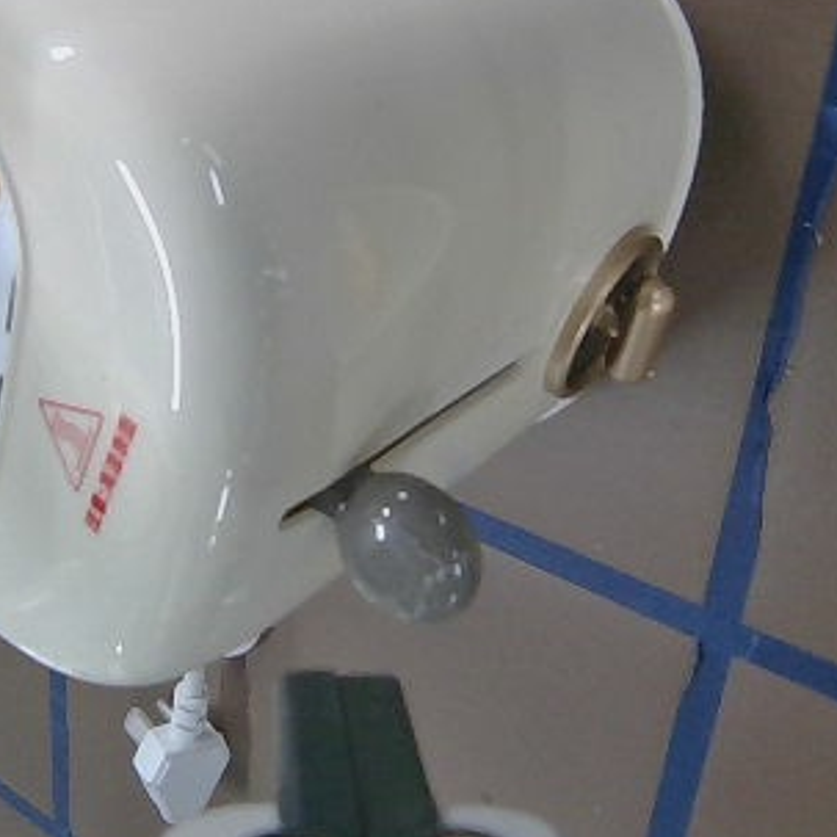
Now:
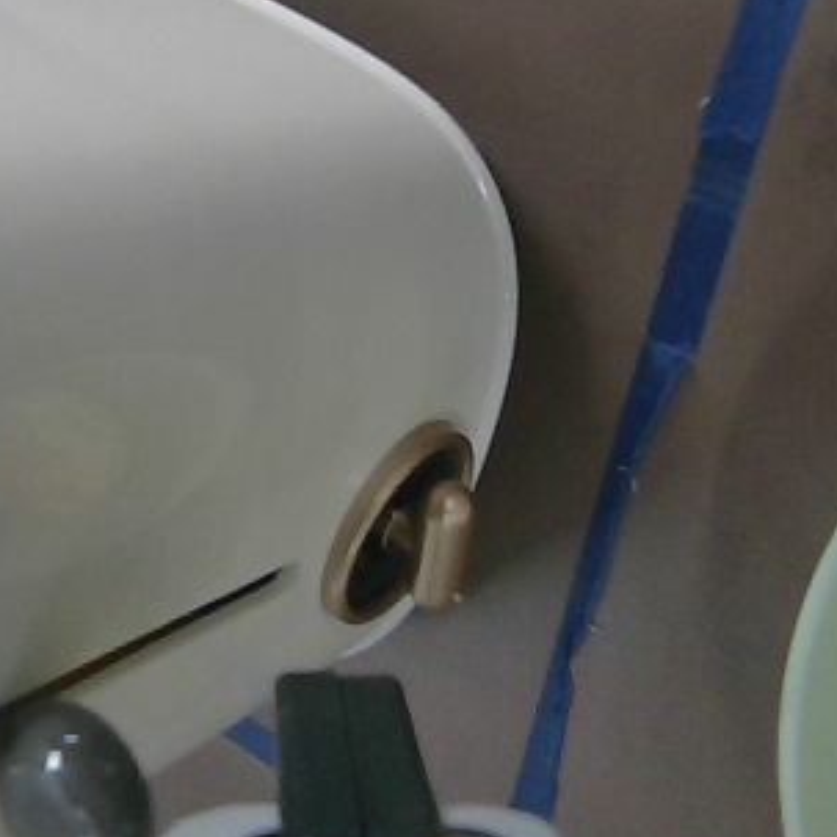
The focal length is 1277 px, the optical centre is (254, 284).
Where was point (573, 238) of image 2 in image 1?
[745, 29]
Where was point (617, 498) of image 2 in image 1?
[803, 254]
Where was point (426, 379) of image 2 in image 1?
[641, 162]
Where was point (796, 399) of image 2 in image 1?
out of view
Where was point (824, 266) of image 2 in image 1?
out of view
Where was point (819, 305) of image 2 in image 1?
out of view
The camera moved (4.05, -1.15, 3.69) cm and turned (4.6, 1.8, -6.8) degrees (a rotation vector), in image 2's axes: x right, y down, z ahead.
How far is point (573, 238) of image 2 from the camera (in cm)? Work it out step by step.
Same point in image 1: (745, 29)
Lens distortion: small
Corrected for the turn = (745, 29) rotated by (-4.6, -1.8, 6.8) degrees = (715, 192)
Parallax in x = 715 - 573 = 142 px
Pixels from centre = 715 - 254 = 461 px
Depth = (focal length · move right - pixels from centre · move ahead) / parallax = (1277 · 4.05 - 461 · 3.69) / 142 = (5171.85 - 1701.09) / 142 = 3470.76 / 142 = 24.4 cm
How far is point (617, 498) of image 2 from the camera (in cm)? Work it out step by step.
Same point in image 1: (803, 254)
Lens distortion: small
Corrected for the turn = (803, 254) rotated by (-4.6, -1.8, 6.8) degrees = (752, 418)
Parallax in x = 752 - 617 = 135 px
Pixels from centre = 752 - 254 = 498 px
Depth = (focal length · move right - pixels from centre · move ahead) / parallax = (1277 · 4.05 - 498 · 3.69) / 135 = (5171.85 - 1837.62) / 135 = 3334.23 / 135 = 24.7 cm
